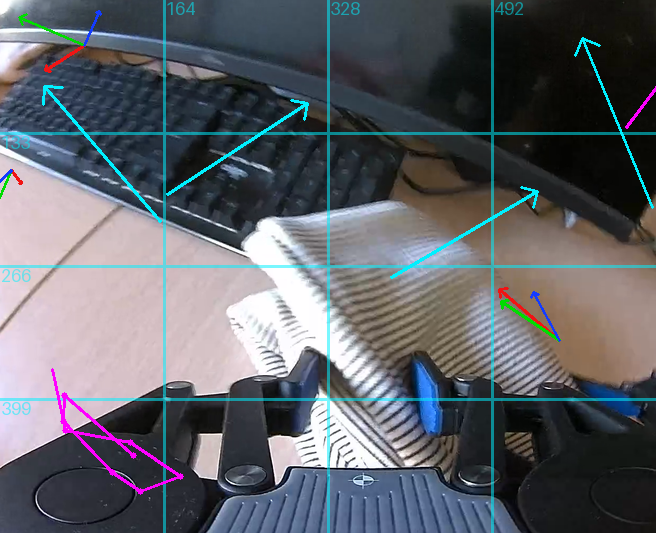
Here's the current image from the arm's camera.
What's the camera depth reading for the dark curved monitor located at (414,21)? It's about 21.0 cm away.
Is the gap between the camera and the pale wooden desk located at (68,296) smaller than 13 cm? nope
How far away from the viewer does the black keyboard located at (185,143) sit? 27.7 cm, roughly.
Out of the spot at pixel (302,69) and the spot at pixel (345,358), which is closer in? The spot at pixel (345,358) sits closer.
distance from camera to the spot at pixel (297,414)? 10.0 cm from the camera.
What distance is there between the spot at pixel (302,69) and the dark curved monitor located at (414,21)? 8.5 cm or so.
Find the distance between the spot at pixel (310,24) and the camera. That's 23.2 cm.
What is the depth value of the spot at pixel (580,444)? 6.1 cm from the camera.
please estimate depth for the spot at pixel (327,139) Roughly 29.2 cm.
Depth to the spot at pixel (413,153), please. 40.0 cm.
